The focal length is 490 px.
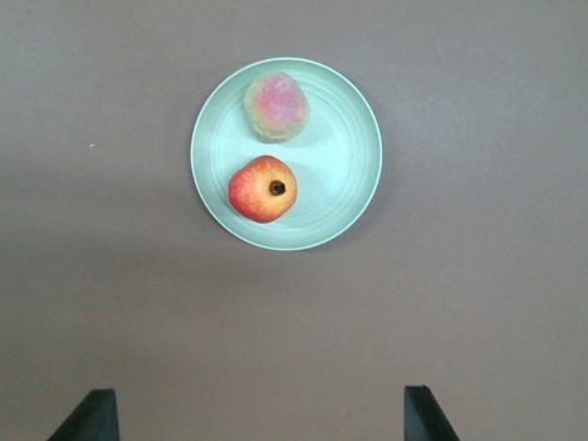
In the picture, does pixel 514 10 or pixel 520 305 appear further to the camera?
pixel 520 305

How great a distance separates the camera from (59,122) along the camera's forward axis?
59.1 cm

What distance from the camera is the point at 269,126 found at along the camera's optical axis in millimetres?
541

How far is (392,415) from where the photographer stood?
635 mm

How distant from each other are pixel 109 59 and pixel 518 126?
495 millimetres

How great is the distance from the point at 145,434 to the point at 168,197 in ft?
1.051

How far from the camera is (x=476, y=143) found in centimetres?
58.3

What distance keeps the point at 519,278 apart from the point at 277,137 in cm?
34.8

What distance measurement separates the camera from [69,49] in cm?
57.8

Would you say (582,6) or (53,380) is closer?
(582,6)

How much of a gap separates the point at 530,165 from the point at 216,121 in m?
0.382

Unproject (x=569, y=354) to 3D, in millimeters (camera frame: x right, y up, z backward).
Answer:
(353, -172, -618)

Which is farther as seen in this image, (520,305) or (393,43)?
(520,305)

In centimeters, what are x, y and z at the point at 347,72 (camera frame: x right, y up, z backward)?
(6.3, 17.6, -57.6)

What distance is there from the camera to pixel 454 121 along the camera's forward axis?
1.904 ft

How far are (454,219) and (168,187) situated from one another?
0.353 m

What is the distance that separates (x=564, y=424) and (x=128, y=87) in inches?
27.59

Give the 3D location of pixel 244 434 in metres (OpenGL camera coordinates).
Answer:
(-0.066, -0.284, -0.643)

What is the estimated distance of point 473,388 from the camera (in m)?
0.627

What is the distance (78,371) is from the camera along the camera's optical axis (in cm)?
63.5

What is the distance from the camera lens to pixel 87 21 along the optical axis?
0.573 m
